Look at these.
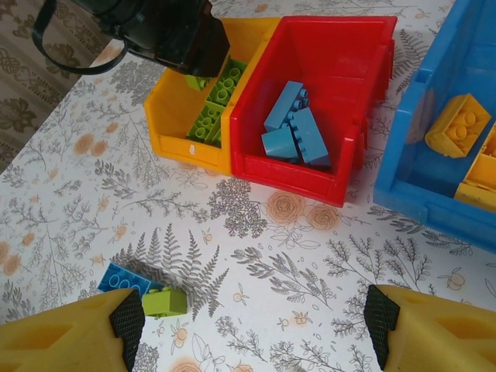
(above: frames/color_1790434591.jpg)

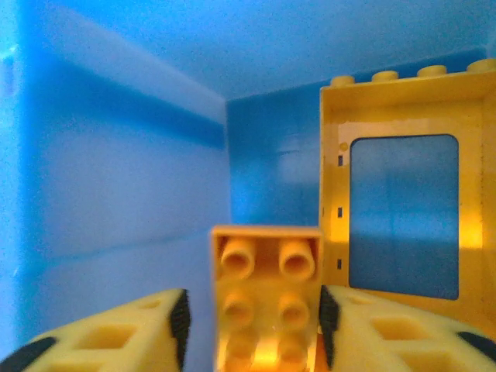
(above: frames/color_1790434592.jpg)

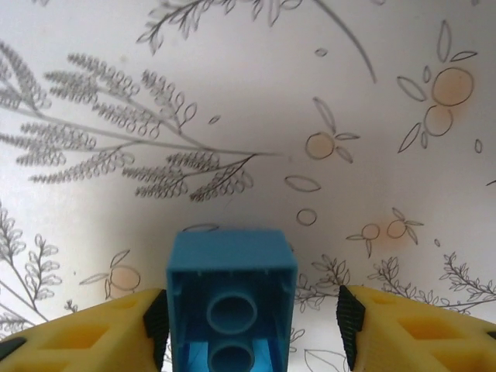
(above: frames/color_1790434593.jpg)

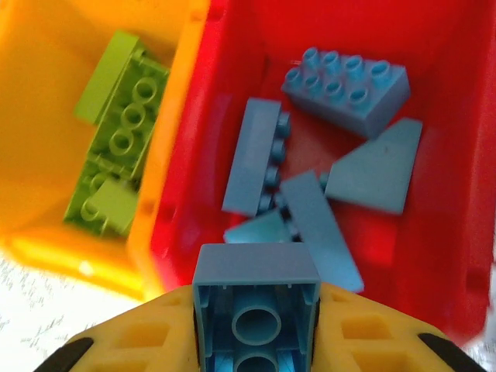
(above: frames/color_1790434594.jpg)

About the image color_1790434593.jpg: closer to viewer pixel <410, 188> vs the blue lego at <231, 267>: blue lego at <231, 267>
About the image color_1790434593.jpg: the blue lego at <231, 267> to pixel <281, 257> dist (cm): 1.4
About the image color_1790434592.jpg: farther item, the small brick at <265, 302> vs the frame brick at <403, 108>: frame brick
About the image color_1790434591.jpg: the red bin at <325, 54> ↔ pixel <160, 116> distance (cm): 20.7
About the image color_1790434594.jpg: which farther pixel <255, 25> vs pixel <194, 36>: pixel <255, 25>
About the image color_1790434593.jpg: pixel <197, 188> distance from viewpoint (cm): 8.9
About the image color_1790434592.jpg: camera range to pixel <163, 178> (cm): 12.5
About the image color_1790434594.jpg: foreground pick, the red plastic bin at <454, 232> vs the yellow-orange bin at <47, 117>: red plastic bin
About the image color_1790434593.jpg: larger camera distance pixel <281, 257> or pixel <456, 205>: pixel <456, 205>
